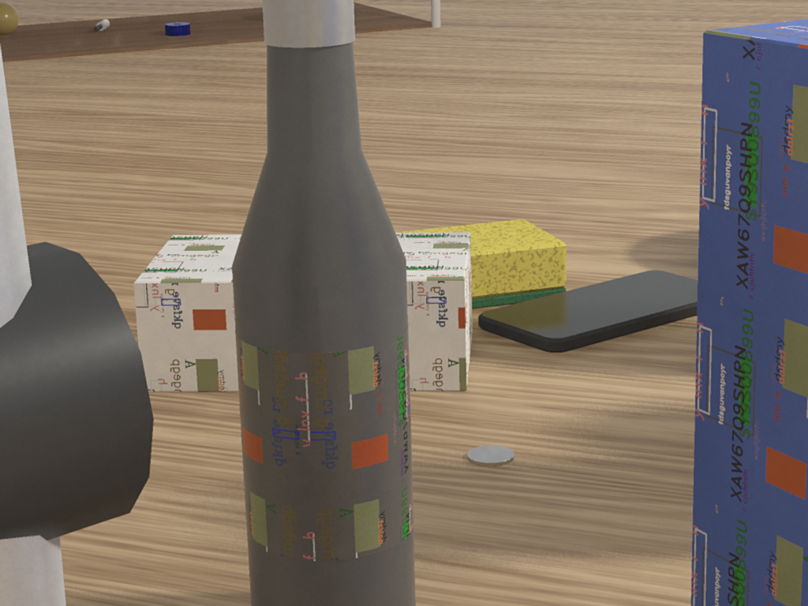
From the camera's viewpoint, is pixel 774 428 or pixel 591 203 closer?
pixel 774 428

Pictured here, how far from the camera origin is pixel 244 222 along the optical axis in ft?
4.09

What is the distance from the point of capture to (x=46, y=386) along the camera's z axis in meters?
0.41

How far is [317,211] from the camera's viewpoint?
0.56m

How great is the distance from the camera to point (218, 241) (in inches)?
37.29

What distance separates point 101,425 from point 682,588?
0.31 meters

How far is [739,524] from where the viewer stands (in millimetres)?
521

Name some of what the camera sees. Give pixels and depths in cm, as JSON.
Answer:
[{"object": "phone", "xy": [596, 312], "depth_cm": 97.7}]

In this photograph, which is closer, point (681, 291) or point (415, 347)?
point (415, 347)

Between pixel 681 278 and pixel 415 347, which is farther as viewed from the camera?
pixel 681 278

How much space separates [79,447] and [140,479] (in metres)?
0.02

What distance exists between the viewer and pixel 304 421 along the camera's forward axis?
0.58 metres

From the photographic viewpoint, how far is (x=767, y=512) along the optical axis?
20.01 inches

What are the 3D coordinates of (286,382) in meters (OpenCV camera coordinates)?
(-0.039, 0.026, 0.574)

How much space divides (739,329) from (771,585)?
7.8cm

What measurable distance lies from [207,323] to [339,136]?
0.33m

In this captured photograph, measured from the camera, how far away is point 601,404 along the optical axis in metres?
0.85

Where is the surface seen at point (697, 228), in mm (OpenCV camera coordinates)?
(203, -52, 1192)
